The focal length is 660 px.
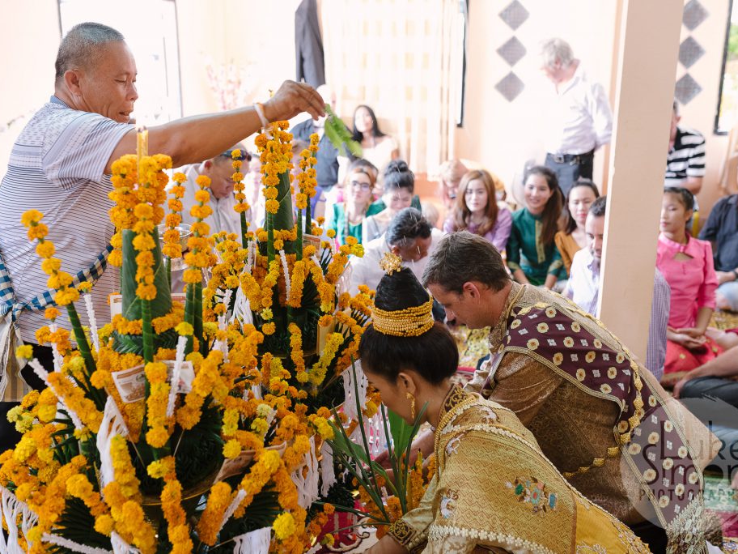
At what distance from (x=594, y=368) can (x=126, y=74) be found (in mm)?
1383

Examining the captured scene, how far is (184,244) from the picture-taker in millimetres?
1540

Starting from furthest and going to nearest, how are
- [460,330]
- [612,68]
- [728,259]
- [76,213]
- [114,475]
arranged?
[612,68], [728,259], [460,330], [76,213], [114,475]

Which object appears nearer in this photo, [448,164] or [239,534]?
[239,534]

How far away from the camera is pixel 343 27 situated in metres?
6.88

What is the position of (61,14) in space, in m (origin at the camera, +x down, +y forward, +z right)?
(-1.89, 4.79, -2.23)

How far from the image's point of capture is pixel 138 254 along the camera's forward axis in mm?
906

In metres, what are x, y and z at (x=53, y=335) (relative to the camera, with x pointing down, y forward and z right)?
(0.09, 0.98, -0.47)

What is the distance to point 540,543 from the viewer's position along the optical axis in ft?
4.10

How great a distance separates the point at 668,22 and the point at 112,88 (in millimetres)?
1969

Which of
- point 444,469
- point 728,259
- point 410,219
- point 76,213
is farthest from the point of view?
point 728,259

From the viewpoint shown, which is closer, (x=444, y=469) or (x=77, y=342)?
(x=77, y=342)

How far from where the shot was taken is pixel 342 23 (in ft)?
22.5

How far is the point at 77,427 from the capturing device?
959mm

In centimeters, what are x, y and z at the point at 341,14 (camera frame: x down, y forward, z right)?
(-271, 685, -28)

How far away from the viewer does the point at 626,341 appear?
2775 mm

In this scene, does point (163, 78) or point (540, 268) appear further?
point (163, 78)

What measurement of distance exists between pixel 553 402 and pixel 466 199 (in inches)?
116

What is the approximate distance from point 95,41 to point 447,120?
5.54 metres

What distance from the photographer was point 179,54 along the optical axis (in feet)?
21.2

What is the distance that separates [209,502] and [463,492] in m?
0.52

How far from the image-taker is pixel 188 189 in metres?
3.68

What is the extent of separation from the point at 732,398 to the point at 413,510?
7.80 feet
